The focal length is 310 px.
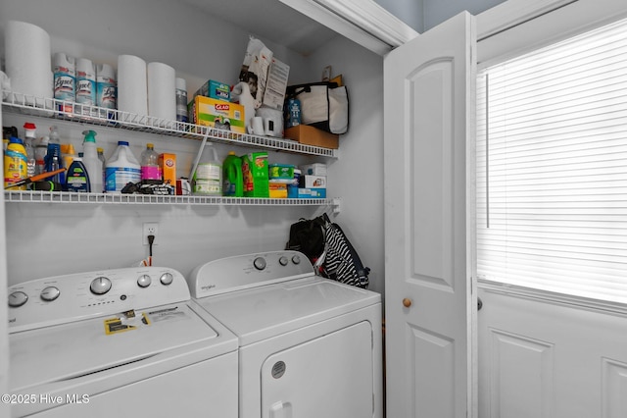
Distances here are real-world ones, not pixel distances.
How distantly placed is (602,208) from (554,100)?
19.9 inches

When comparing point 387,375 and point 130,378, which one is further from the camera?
point 387,375

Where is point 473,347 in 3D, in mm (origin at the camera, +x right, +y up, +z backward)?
(695, -602, -1340)

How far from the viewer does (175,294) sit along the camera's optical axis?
5.12ft

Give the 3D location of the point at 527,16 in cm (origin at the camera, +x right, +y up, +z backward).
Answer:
(97, 87, -140)

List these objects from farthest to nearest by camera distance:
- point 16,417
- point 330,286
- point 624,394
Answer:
point 330,286
point 624,394
point 16,417

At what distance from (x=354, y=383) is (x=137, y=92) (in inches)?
70.0

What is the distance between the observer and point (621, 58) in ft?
3.95

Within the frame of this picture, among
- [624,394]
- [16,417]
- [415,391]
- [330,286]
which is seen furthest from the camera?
[330,286]

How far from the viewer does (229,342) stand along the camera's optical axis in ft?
3.74

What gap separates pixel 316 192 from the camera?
7.54 feet

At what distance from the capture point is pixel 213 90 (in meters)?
1.75

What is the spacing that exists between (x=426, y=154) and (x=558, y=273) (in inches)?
30.7

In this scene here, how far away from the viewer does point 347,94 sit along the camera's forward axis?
2199 millimetres

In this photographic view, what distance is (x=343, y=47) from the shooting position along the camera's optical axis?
224 centimetres

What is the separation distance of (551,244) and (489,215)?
0.29 m

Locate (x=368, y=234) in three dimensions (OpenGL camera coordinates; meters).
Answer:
(0.38, -0.17, -2.11)

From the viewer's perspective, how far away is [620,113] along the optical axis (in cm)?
121

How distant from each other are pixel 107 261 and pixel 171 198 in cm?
50

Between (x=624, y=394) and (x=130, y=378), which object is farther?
(x=624, y=394)

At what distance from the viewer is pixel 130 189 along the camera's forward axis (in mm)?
1447

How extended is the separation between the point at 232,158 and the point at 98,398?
138cm

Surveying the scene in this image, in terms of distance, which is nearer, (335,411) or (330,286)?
(335,411)
